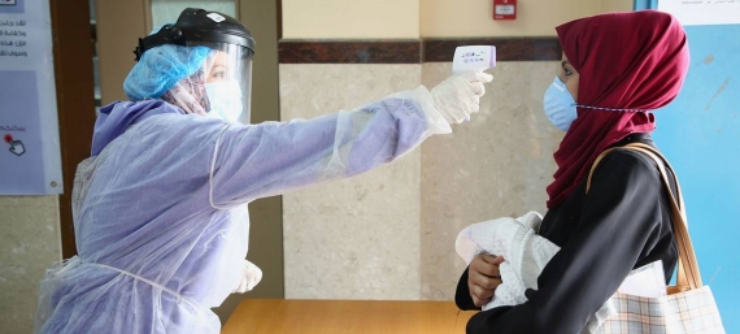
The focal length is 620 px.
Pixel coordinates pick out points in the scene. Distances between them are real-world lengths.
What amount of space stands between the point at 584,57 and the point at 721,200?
1.00 metres

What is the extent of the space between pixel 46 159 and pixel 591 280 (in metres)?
2.43

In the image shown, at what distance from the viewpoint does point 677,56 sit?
3.89 ft

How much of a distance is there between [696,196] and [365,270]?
3.93 ft

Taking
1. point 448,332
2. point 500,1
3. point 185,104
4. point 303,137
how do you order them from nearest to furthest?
point 303,137
point 185,104
point 448,332
point 500,1

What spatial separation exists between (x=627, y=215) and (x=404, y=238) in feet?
4.68

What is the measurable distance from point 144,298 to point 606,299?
867 mm

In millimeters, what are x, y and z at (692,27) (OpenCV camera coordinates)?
(992, -427, 1904)

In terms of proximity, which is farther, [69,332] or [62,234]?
[62,234]

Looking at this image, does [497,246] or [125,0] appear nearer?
[497,246]

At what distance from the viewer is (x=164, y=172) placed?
3.71 ft

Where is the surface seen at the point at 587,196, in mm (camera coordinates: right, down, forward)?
(381, 52, 1085)

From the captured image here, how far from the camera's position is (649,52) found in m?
1.17

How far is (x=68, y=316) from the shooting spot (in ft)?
4.17

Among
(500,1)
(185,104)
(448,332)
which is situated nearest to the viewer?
(185,104)

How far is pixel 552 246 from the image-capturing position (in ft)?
3.82

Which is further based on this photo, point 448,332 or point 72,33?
point 72,33

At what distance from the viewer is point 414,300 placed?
88.4 inches

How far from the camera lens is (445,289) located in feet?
8.48

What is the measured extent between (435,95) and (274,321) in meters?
1.17

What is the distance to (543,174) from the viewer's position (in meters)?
2.48

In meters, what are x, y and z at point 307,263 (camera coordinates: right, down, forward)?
(-0.25, 0.38, 2.44)

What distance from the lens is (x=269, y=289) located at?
10.0ft
